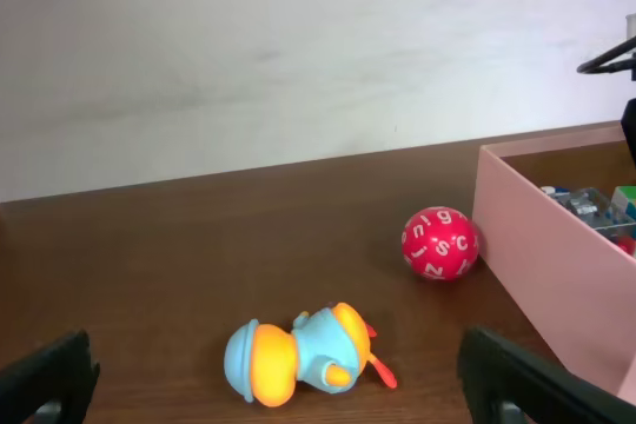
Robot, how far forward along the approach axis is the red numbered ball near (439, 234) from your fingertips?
8 in.
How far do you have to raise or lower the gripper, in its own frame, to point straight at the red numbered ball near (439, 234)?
Down: 3 in.
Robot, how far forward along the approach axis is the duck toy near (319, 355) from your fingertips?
4 in.
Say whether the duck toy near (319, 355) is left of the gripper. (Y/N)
N.
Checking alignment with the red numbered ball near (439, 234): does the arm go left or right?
Right.
